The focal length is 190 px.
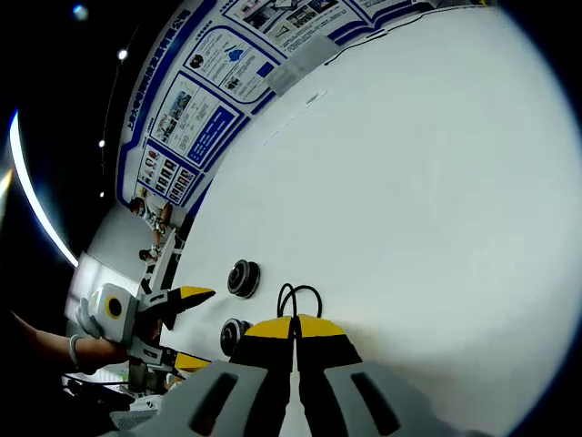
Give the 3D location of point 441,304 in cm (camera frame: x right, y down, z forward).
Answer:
(7.8, 4.2, 7.4)

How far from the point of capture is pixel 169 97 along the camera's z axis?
1.69 metres

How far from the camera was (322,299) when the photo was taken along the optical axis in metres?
0.14

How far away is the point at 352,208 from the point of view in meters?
0.16

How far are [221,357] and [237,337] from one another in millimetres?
73

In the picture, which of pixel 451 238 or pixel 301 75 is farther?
pixel 301 75

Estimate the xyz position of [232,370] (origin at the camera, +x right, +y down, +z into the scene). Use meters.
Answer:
(-0.021, 0.048, 0.048)

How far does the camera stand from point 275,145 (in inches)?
16.71

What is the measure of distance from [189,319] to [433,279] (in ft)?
1.30

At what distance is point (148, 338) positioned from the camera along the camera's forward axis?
0.578 ft

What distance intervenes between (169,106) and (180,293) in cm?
273.9

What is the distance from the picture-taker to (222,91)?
68.98 inches

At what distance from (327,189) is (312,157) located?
8.6 centimetres

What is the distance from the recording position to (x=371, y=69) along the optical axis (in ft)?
0.93

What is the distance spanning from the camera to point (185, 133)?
7.096ft

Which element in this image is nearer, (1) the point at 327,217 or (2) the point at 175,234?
(1) the point at 327,217

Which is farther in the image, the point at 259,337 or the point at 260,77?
the point at 260,77

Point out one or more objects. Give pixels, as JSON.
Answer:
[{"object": "loose black rubber ring", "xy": [300, 296]}]
